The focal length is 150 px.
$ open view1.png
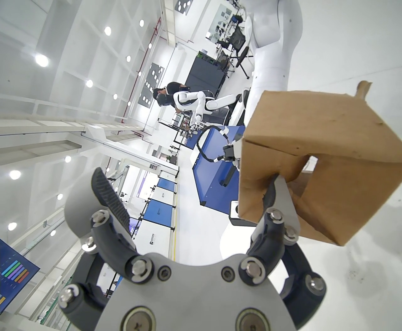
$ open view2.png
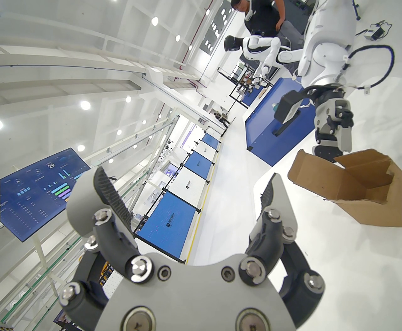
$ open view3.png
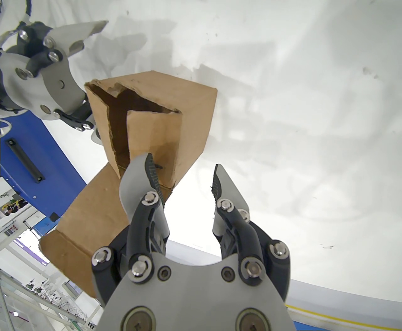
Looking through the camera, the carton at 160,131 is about 0.11 metres away.
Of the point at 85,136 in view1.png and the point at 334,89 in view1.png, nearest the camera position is the point at 334,89 in view1.png.
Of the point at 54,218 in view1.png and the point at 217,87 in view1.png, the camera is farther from the point at 217,87 in view1.png.
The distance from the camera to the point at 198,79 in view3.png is 0.15 metres.
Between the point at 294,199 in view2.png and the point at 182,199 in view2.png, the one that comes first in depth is the point at 294,199 in view2.png.
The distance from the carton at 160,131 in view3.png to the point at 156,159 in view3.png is 0.03 metres.
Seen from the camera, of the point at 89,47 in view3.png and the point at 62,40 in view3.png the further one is the point at 89,47 in view3.png.
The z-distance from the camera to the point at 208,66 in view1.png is 6.13 metres.
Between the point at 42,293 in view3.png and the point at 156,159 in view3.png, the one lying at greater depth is the point at 42,293 in view3.png.
